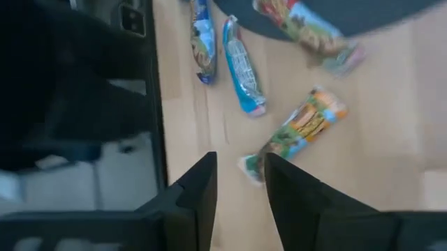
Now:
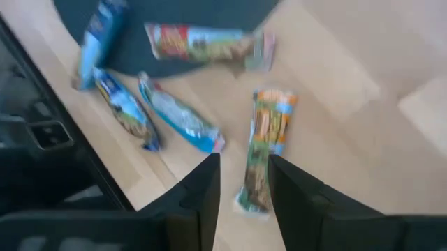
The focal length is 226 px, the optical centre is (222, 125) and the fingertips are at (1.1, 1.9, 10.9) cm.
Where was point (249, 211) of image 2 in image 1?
[249, 173]
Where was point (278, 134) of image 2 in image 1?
[310, 133]
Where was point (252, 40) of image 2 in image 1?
[344, 45]
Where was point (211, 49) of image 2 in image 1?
[305, 31]
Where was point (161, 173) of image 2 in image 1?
[198, 104]
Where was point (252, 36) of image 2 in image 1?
[347, 41]
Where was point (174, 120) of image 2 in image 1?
[235, 70]
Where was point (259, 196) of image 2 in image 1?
[262, 168]
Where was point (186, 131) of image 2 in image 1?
[240, 85]
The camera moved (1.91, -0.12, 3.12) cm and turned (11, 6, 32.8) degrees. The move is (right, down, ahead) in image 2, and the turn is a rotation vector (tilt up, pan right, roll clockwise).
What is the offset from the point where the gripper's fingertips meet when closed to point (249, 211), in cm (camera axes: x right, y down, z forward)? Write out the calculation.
In image 1: (249, 173)
Lens distortion: small
With the camera's turn undone = (249, 173) rotated by (-11, -6, -32.8) degrees = (262, 200)
Disparity in x = 262 − 249 = 13 px
Pixels from centre = 262 − 222 = 40 px
Depth = (focal length × move right − pixels from centre × move ahead) / disparity = (226 × 1.91 − 40 × 3.12) / 13 = (431.66 − 124.8) / 13 = 306.86 / 13 = 23.6 cm
Right of the camera = (x − centre x) × depth / focal length = (249 − 222) × 23.6 / 226 = 2.8 cm
Down from the camera = (y − centre y) × depth / focal length = (211 − 125) × 23.6 / 226 = 9.0 cm
From the fingertips = (right, down, depth) − fingertips = (2.8, 9.0, 23.6) − (1.1, 1.9, 10.9) = (1.7, 7.1, 12.7) cm
Would the fingertips close on that exact spot? no
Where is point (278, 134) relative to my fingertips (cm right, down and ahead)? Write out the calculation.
In image 1: (310, 133)
Lens distortion: small
With the camera's turn undone = (310, 133) rotated by (-11, -6, -32.8) degrees = (288, 132)
Disparity in x = 288 − 278 = 10 px
Pixels from centre = 288 − 222 = 66 px
Depth = (focal length × move right − pixels from centre × move ahead) / disparity = (226 × 1.91 − 66 × 3.12) / 10 = (431.66 − 205.92) / 10 = 225.74 / 10 = 22.6 cm
Right of the camera = (x − centre x) × depth / focal length = (278 − 222) × 22.6 / 226 = 5.6 cm
Down from the camera = (y − centre y) × depth / focal length = (134 − 125) × 22.6 / 226 = 0.9 cm
From the fingertips = (right, down, depth) − fingertips = (5.6, 0.9, 22.6) − (1.1, 1.9, 10.9) = (4.5, -1.0, 11.7) cm
Would the fingertips close on that exact spot? no
